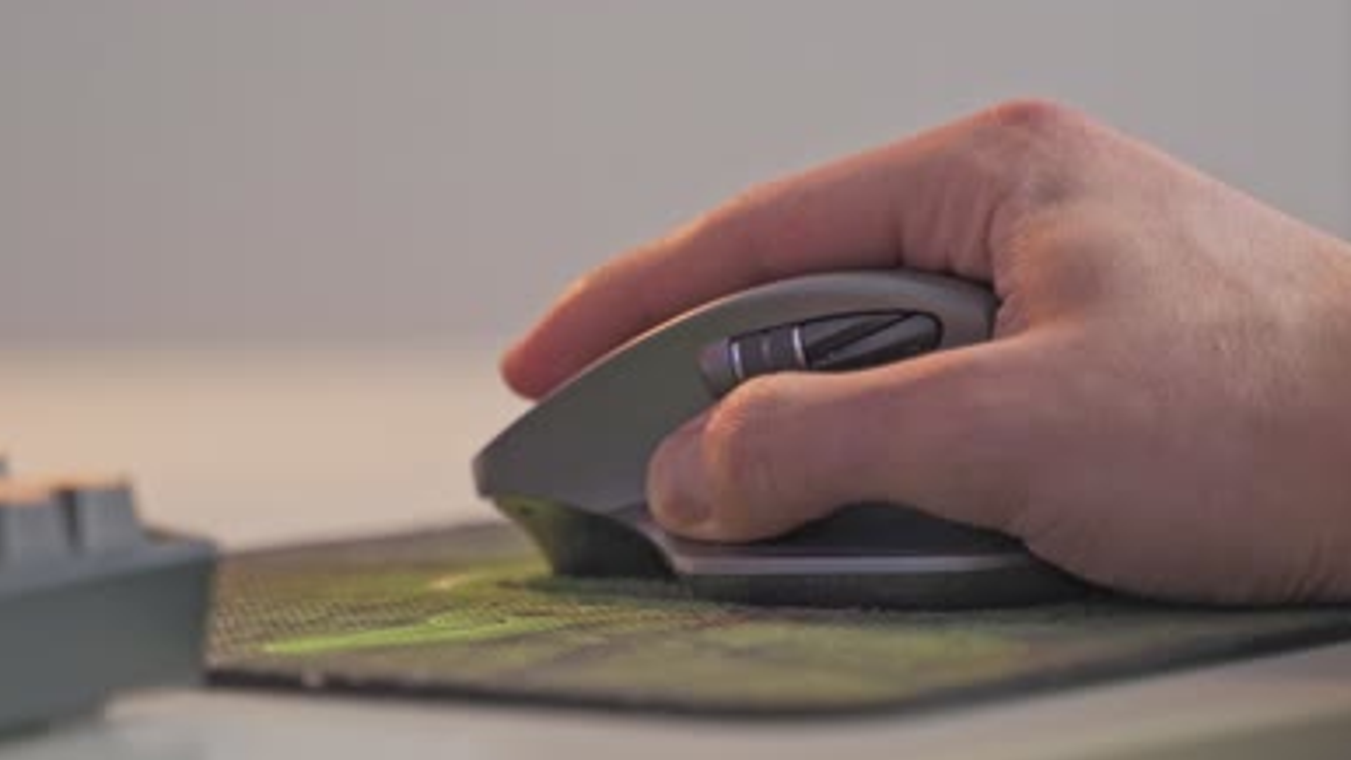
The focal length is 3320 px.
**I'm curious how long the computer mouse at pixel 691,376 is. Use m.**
0.122 m

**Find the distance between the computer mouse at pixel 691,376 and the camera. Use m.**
0.672 m

